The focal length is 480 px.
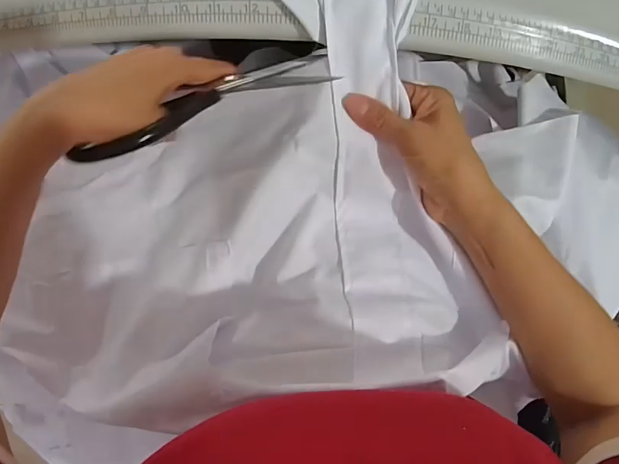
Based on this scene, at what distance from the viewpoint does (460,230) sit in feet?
1.048

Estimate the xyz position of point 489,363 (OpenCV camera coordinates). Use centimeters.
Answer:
(12.6, 8.9, 30.2)

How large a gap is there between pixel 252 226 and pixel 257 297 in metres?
0.058

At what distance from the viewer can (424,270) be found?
35.6cm

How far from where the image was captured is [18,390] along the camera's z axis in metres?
0.487

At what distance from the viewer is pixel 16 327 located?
1.186ft

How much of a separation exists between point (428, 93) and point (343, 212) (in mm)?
111

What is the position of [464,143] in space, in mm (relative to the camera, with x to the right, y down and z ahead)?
(104, -58, 300)

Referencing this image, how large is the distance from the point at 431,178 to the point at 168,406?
241 mm

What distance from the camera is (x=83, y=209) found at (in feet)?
1.224

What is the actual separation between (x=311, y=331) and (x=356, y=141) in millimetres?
133

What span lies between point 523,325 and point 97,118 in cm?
31.4

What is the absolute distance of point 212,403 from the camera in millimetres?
300

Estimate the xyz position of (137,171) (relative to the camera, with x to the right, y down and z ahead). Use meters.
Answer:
(-0.144, -0.052, 0.379)

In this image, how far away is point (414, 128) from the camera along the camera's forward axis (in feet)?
0.976

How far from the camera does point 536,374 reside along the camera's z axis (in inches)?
12.62

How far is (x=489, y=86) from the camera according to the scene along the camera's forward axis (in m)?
0.448
